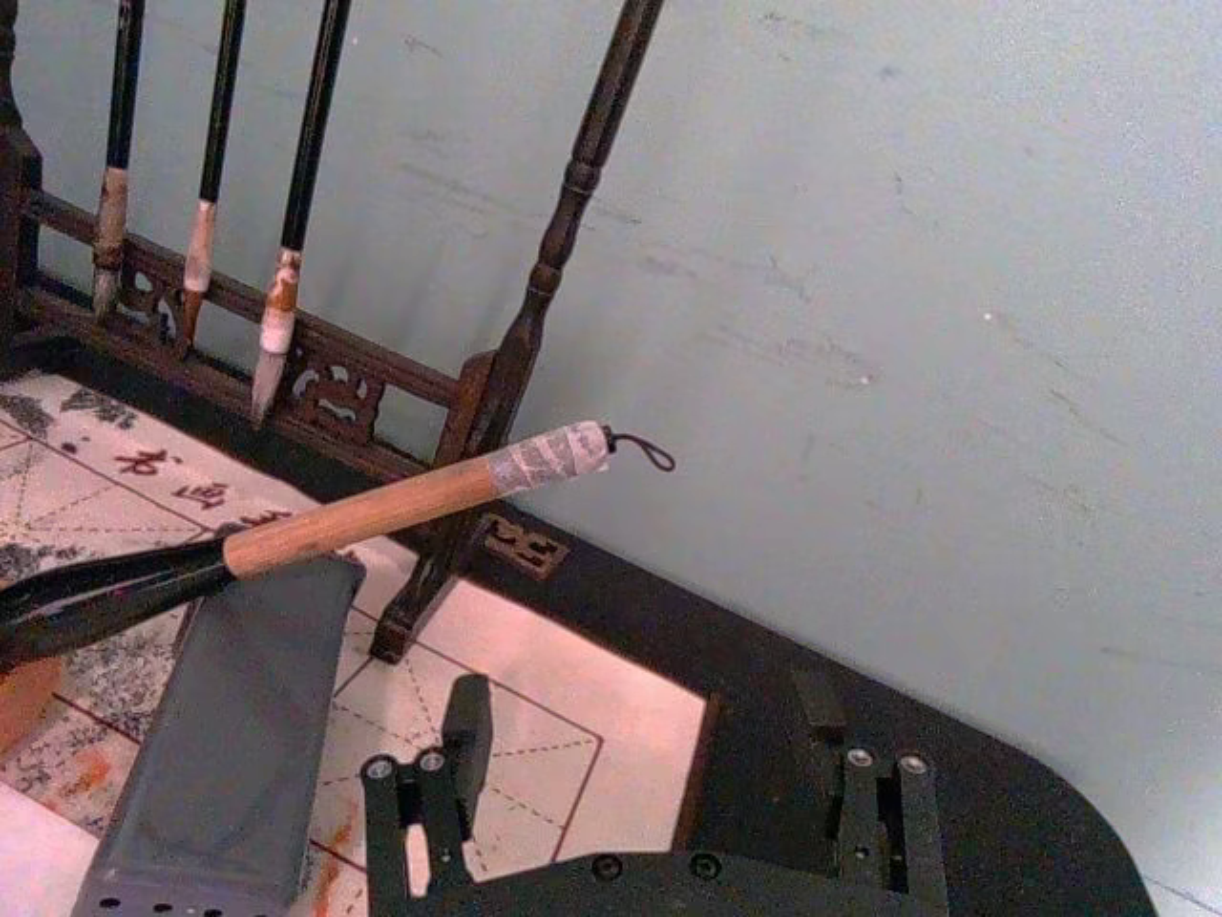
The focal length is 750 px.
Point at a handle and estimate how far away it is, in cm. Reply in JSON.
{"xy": [575, 449], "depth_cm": 20.7}
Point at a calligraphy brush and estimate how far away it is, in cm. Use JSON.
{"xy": [281, 297], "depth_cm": 30.1}
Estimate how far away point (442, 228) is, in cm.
41.4
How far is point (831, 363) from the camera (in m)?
0.383
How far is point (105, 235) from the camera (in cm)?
31.0
